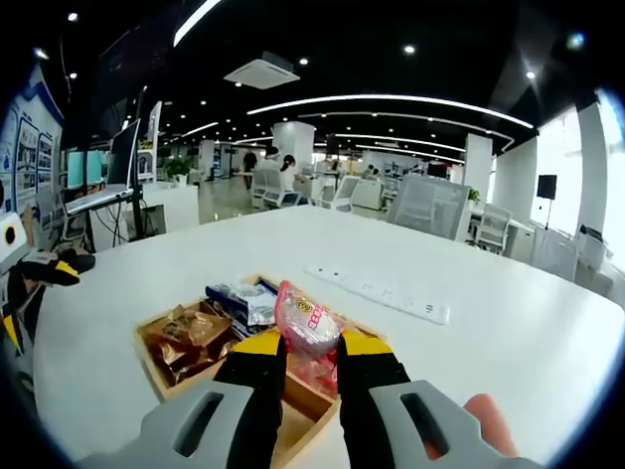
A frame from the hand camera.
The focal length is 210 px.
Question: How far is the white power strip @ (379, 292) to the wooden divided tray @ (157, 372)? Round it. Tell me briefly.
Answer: Roughly 0.4 m.

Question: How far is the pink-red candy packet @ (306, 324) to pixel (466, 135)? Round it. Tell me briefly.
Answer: Roughly 6.2 m.

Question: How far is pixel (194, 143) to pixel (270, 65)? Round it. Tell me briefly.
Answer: Roughly 4.0 m.

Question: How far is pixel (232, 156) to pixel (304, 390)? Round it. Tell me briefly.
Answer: Roughly 5.6 m.

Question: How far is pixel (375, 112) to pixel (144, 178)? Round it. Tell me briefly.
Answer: Roughly 4.9 m.

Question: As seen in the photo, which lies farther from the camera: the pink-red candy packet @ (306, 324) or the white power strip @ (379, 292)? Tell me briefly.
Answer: That's the white power strip.

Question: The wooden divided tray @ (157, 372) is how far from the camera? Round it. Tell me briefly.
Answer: Looks like 0.1 m.

